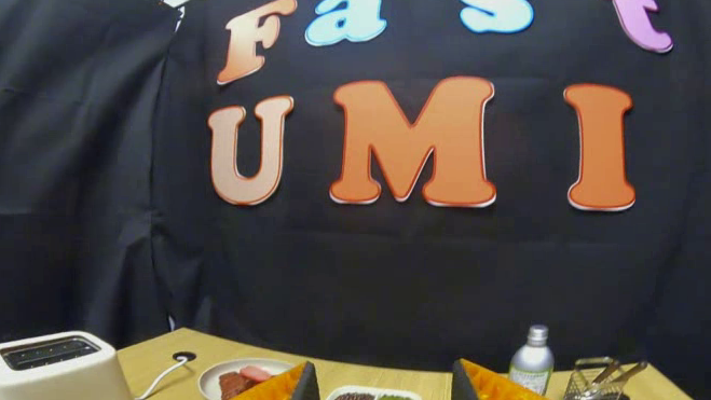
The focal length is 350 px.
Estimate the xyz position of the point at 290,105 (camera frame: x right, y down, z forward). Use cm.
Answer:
(-17.1, -28.3, 88.3)

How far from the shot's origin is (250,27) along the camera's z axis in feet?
3.316

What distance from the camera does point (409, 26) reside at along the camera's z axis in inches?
30.18

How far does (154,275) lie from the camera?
102.6cm

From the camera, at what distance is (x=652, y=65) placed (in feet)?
1.767

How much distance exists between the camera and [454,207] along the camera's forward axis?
681mm

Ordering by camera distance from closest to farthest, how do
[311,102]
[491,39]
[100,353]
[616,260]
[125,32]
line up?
1. [100,353]
2. [616,260]
3. [491,39]
4. [311,102]
5. [125,32]

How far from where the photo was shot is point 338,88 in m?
0.827

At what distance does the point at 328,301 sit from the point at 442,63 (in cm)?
67.6

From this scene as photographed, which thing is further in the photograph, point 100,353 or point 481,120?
point 481,120

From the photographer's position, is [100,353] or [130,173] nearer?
[100,353]

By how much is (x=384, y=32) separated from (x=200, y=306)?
107.6 cm

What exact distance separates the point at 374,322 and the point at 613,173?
0.623 meters

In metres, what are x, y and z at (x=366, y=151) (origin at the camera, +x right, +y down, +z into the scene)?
(0.022, -0.122, 0.771)

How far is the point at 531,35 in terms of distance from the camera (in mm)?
648

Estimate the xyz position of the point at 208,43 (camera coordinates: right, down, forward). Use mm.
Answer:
(-542, -654, 1093)

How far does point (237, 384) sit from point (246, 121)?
76.5 cm

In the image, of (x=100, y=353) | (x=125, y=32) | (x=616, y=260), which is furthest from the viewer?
(x=125, y=32)

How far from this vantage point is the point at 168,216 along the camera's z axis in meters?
1.076

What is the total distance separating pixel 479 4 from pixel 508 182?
1.716ft

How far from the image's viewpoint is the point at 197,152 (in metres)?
1.042

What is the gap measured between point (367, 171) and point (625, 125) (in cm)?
57.1

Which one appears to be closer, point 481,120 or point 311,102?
point 481,120
